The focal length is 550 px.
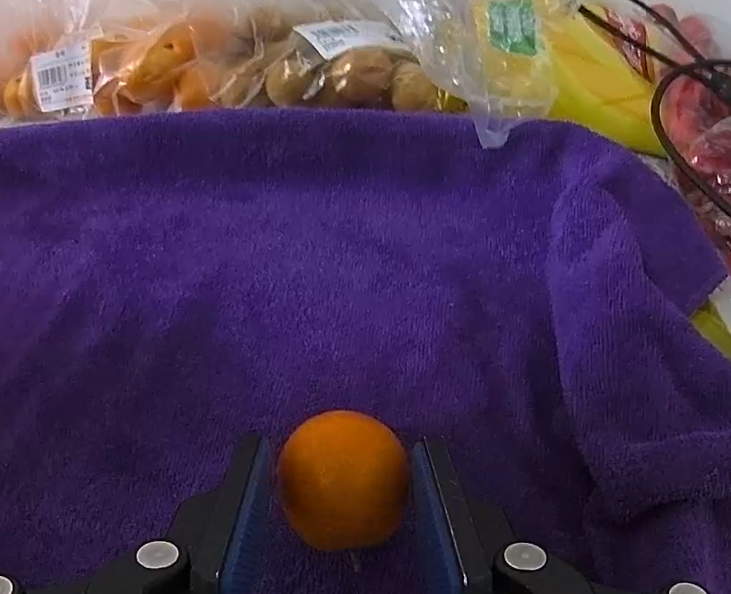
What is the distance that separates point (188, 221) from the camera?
0.694 feet

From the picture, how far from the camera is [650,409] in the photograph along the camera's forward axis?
0.12 meters

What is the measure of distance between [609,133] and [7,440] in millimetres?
266

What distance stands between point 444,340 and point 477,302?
21mm

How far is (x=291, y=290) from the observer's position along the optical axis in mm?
188

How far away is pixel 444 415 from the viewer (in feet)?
0.51

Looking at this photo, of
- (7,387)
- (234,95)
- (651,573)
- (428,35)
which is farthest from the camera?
(234,95)

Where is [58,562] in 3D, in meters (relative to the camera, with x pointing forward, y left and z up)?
(0.123, 0.084, -0.073)

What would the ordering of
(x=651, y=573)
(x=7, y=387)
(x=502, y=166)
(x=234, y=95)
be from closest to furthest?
(x=651, y=573) < (x=7, y=387) < (x=502, y=166) < (x=234, y=95)

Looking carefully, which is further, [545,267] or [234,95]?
[234,95]

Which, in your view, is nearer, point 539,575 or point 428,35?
point 539,575

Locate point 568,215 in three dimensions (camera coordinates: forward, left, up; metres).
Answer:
(0.173, -0.067, 0.027)

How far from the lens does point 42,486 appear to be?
13.8cm

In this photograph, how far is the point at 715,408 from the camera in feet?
0.39

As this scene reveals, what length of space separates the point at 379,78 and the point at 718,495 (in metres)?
0.21

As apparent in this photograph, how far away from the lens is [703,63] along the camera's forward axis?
224 millimetres

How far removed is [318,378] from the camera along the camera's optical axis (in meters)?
0.16

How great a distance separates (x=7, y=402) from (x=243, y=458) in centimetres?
11.3

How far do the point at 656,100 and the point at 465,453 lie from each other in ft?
0.57

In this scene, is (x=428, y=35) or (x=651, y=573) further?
(x=428, y=35)

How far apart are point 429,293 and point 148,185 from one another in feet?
0.43

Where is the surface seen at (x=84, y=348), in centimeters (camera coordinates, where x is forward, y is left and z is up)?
(17.1, 9.6, -1.7)

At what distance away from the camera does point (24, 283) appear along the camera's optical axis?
0.19 metres
